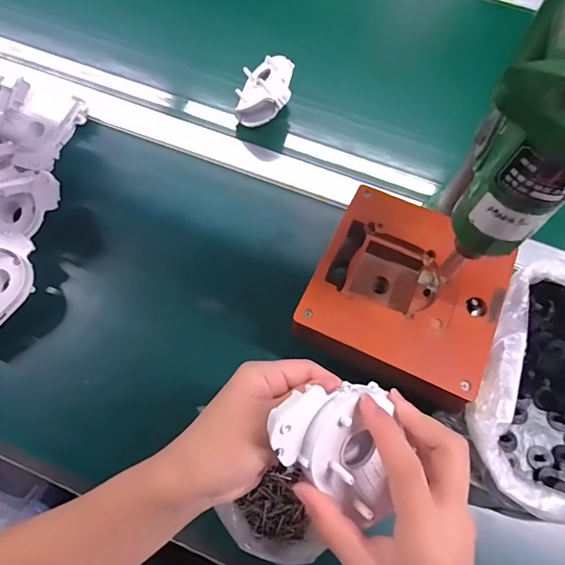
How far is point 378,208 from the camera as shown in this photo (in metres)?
0.40

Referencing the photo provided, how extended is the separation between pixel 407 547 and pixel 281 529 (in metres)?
0.12

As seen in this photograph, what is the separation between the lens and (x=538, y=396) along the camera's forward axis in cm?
39.2

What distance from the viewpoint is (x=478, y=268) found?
14.51 inches

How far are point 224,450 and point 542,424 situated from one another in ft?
0.98

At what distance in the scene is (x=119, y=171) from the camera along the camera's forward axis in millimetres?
497

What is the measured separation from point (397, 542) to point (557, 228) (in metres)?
1.13

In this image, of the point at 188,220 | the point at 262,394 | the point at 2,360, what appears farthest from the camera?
the point at 188,220

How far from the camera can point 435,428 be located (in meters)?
0.24

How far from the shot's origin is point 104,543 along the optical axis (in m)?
0.26

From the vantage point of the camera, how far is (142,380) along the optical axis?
414 mm

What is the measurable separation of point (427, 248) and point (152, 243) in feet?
0.90

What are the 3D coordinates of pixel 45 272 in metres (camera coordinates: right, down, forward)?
(-0.237, -0.010, 0.435)

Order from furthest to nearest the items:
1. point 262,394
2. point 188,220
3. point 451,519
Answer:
point 188,220 > point 262,394 > point 451,519

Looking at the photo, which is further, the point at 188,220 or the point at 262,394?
the point at 188,220

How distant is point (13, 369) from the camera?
0.40 meters

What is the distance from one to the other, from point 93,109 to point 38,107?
6.3cm

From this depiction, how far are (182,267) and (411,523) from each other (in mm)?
321

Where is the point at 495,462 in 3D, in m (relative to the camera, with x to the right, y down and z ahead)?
(0.160, 0.135, 0.326)

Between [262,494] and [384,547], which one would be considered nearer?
[384,547]

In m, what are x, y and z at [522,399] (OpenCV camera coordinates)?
(0.215, 0.105, 0.392)

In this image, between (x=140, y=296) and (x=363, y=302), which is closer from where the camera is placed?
(x=363, y=302)

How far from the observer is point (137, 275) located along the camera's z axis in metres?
0.44
